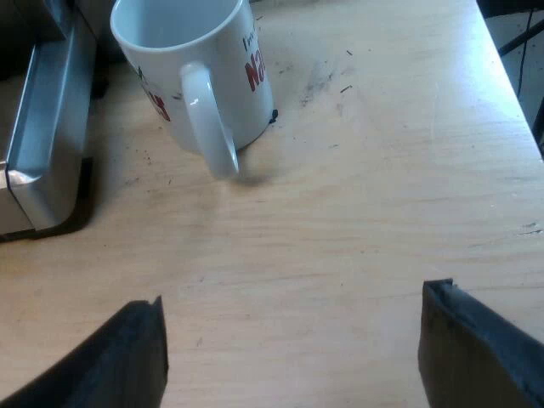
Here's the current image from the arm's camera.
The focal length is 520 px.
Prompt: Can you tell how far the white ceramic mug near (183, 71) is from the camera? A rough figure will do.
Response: ~12 inches

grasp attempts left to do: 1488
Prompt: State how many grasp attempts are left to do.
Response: There are 1488 grasp attempts left to do.

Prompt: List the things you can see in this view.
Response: I can see a white mug, a silver and black metallic object, a light wooden tabletop, two dark gripper fingers and a dark cable at the upper right.

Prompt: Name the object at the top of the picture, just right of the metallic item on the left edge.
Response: It is a white mug with printed lettering on it.

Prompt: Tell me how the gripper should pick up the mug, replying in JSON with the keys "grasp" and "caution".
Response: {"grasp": "close the fingers gently around the handle or across the rim", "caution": "keep it upright in case it holds liquid, and avoid knocking it against the metal object beside it"}

